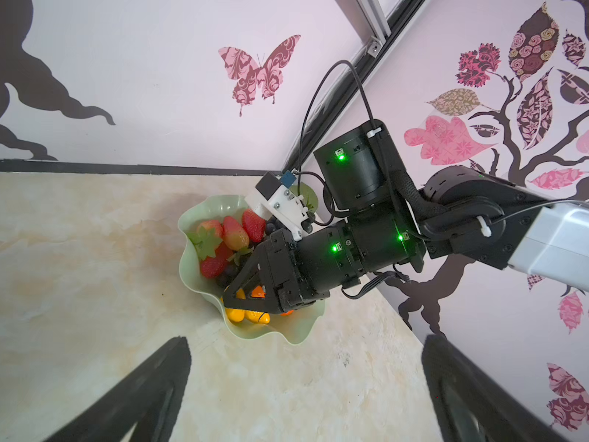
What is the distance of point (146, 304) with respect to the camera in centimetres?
28.4

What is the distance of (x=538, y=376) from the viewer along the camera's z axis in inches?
21.16

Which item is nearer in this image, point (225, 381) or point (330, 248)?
point (330, 248)

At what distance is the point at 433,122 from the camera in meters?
0.577

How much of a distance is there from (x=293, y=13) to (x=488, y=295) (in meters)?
0.702

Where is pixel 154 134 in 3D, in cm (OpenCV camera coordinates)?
(-23.9, -13.9, 42.7)

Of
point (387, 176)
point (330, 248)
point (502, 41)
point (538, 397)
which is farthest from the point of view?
point (538, 397)

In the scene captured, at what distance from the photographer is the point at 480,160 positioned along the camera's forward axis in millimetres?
538

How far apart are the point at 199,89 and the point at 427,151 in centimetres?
52.6

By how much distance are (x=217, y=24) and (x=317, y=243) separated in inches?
13.88

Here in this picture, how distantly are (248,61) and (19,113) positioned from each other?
32.4cm

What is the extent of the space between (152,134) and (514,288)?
0.794 m

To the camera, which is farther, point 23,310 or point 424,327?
point 424,327

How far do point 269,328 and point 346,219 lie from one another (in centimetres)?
14.8

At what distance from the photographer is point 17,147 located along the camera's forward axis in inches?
12.28

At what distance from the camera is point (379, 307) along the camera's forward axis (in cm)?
58.0

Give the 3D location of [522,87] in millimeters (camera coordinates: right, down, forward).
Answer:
(477, -261, 482)

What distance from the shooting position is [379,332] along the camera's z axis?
514 millimetres

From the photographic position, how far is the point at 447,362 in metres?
0.077

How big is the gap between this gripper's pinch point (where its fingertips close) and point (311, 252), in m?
0.147

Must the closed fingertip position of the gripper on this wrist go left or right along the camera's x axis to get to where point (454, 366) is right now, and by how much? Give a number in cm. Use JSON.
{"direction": "right", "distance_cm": 4.5}

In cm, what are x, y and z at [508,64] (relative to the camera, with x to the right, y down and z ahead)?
(45.4, -31.0, 49.0)

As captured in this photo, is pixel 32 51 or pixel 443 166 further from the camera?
pixel 443 166

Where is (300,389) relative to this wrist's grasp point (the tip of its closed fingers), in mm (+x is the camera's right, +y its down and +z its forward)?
(5, 157, 233)

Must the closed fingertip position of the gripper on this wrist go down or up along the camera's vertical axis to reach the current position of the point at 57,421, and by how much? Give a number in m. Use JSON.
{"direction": "down", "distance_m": 0.092}

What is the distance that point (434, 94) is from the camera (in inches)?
22.41

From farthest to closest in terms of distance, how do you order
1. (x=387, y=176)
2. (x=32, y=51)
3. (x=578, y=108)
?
1. (x=578, y=108)
2. (x=32, y=51)
3. (x=387, y=176)
